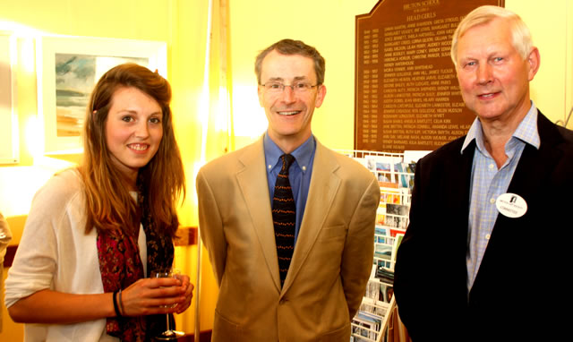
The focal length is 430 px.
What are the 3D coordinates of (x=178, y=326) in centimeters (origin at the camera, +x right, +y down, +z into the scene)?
(-101, 146, 406)

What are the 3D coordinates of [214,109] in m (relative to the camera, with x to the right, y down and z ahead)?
(-0.68, -0.58, 4.07)

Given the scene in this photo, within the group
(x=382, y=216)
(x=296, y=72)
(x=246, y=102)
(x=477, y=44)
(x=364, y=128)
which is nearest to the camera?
(x=477, y=44)

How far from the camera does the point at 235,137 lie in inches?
164

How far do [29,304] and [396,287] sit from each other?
128 centimetres

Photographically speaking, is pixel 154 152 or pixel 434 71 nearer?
pixel 154 152

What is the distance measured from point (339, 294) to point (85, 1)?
3135mm

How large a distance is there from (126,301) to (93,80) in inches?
104

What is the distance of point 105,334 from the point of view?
4.89ft

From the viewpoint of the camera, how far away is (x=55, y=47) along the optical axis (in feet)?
11.0

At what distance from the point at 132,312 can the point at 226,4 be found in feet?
10.8

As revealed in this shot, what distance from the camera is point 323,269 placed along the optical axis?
1.74 meters

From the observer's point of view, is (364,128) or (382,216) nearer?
(382,216)

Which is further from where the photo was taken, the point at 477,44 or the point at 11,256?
the point at 11,256

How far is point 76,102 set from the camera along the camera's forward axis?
11.4 ft

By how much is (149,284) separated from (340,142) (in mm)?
2075

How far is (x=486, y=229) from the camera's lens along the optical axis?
4.87ft

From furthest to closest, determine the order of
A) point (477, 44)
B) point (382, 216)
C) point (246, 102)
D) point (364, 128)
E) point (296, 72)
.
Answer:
point (246, 102) > point (364, 128) > point (382, 216) > point (296, 72) > point (477, 44)

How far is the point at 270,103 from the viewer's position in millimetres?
1771

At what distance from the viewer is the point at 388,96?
9.42 ft

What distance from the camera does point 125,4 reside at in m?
3.71

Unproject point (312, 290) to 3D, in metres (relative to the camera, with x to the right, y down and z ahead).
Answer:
(0.10, 0.47, 1.71)

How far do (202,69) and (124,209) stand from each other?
2.79m
